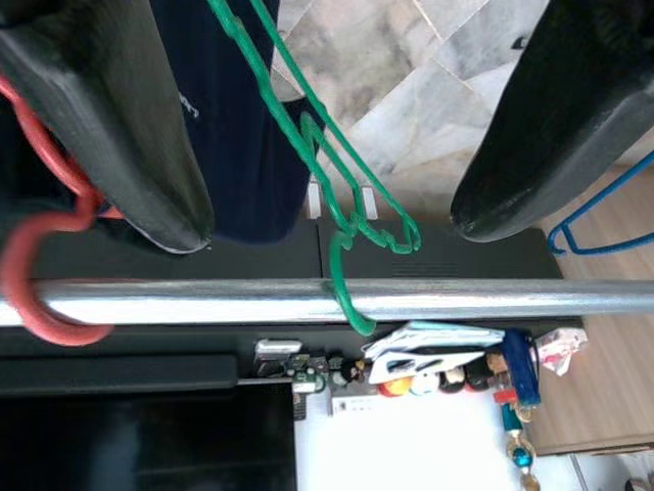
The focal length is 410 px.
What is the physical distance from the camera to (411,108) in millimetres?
1115

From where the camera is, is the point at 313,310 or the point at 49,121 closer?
the point at 49,121

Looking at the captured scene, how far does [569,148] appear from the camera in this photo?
64 mm

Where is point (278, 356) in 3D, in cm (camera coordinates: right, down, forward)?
(-12.7, 27.3, 106.5)

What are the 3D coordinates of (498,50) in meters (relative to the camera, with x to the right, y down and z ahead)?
(0.420, -0.495, 0.985)

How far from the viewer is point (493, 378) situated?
4.302 feet

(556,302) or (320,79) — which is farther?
(320,79)

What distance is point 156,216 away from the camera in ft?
0.258

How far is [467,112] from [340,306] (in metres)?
1.140

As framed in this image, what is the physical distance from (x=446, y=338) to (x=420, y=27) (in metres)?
0.749

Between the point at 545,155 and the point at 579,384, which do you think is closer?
the point at 545,155

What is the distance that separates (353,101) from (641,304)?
0.974 metres

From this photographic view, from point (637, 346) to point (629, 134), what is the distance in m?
1.252

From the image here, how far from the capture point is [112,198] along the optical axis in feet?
0.235

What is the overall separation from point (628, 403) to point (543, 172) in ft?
4.250

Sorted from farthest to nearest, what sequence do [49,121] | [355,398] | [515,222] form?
[355,398] → [515,222] → [49,121]

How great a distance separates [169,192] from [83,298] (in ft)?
0.285

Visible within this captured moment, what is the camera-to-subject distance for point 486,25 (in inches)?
36.50

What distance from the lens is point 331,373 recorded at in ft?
4.150

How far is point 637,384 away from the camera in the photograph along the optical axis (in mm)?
1026

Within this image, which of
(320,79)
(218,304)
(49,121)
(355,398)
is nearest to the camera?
(49,121)

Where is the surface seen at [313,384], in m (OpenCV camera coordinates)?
(-0.042, 0.401, 1.234)

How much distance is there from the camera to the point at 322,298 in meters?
0.157
